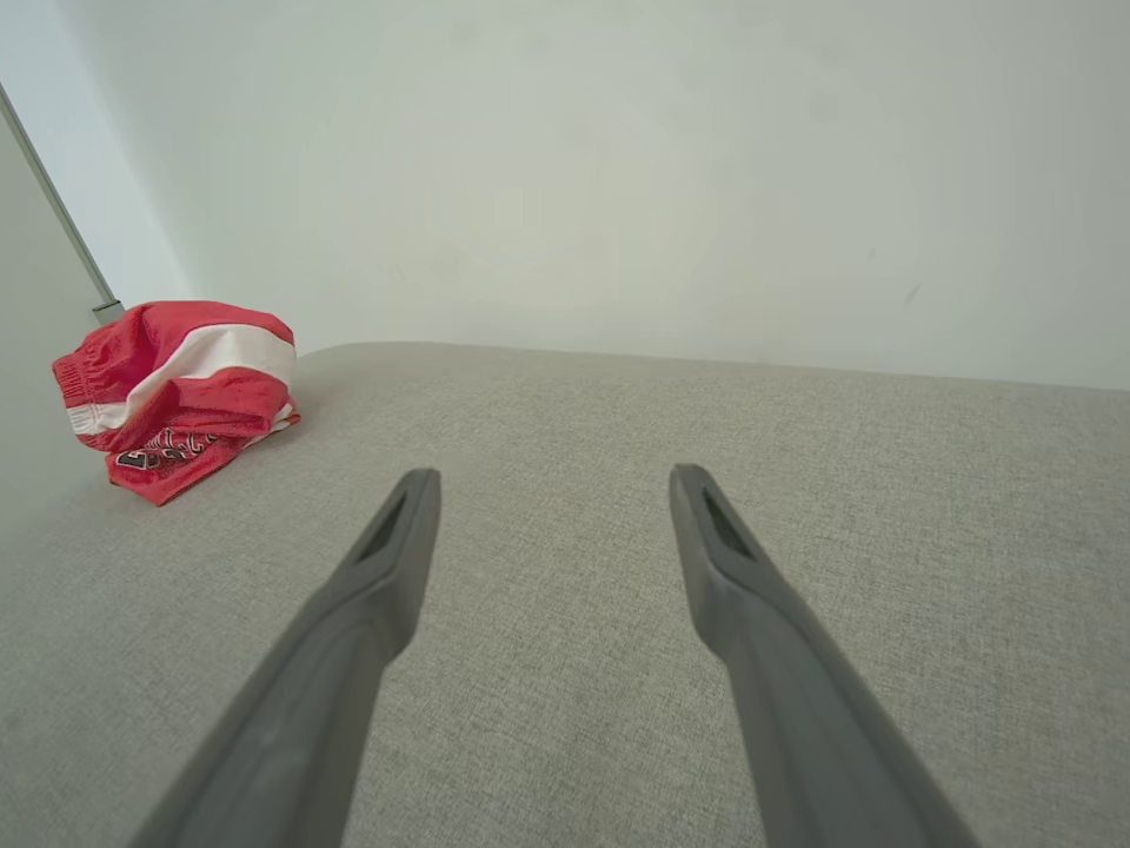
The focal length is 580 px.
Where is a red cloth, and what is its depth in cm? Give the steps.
Location: (174, 381)
Opposite edges: (85, 444), (280, 322)
Span in pixels = √((280 − 85)² + (444 − 322)²) = 230 px
True span ≈ 14.5 cm
Distance = focal length × true span ÷ span in pixels = 580 × 14.5 ÷ 230 = 36.6 cm
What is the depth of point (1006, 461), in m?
0.25
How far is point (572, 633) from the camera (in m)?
0.21
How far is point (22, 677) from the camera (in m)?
0.26
